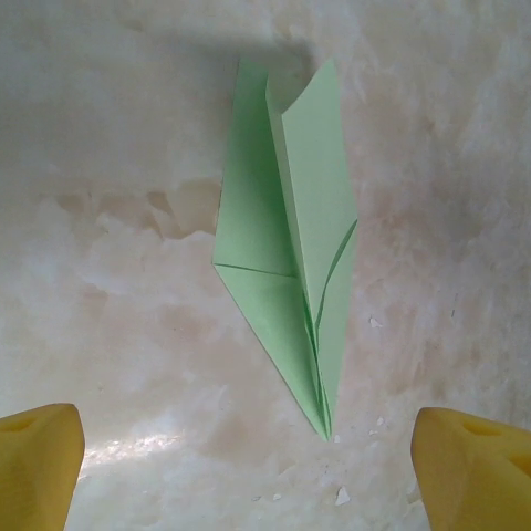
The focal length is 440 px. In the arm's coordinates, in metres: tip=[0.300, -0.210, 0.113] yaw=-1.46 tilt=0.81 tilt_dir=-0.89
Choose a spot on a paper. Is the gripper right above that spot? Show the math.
Paper: at (293, 165)
Spot straight below the gripper: (77, 347)
Error right in the image: about 0.068 m
Error up in the image: about 0.071 m
Image right, in the arm's axes = (cos(yaw), sin(yaw)) = (cos(-1.46), sin(-1.46)) = (0.111, -0.994)
Image up, in the arm's axes = (-sin(yaw), cos(yaw)) = (0.994, 0.111)
Move = error right * image right + error up * image up = 0.068 * (0.111, -0.994) + 0.071 * (0.994, 0.111) = (0.078, -0.060) m
Goal = tip + move = (0.300, -0.210) + (0.078, -0.060) = (0.378, -0.270) m
Length of the move = sqrt(0.078^2 + (-0.060)^2) = 0.098 m
Lined up (within 0.02 m)? 0.098 >= 0.02, so no
